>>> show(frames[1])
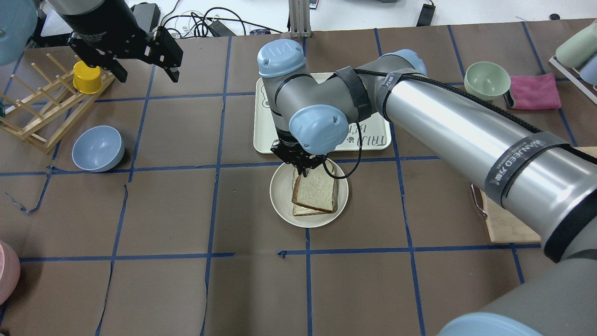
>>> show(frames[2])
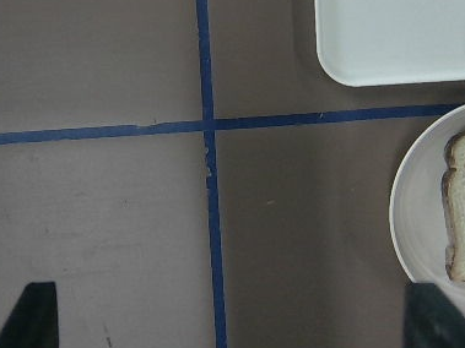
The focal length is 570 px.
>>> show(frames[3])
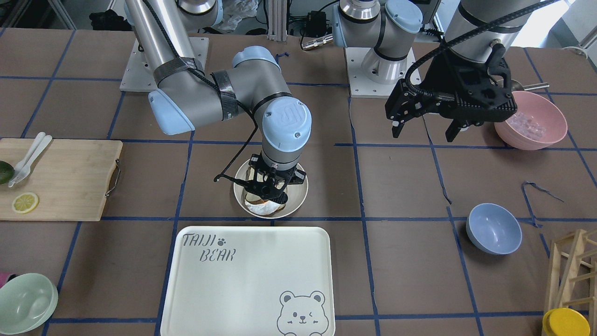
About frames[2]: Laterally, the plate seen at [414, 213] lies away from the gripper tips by 191 mm to the right.
